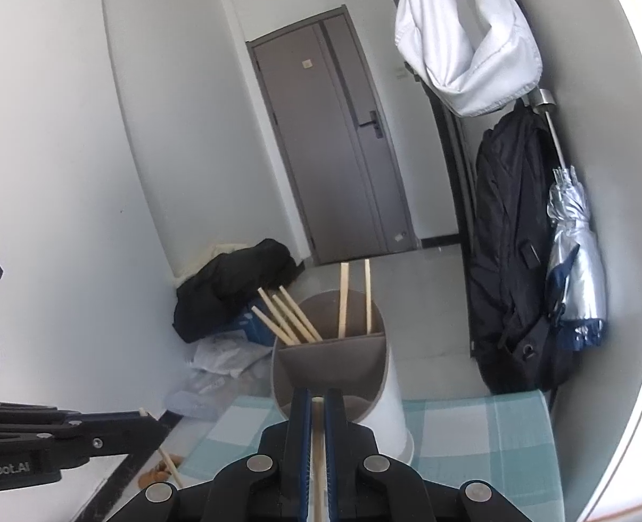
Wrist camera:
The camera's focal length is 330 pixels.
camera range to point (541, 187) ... 0.353 meters
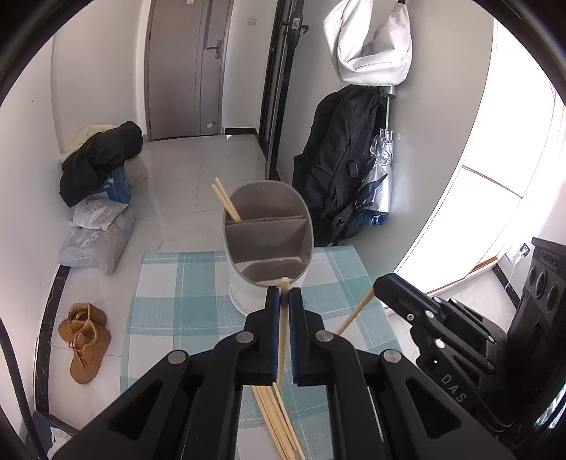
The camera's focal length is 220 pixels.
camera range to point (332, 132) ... 0.418 meters
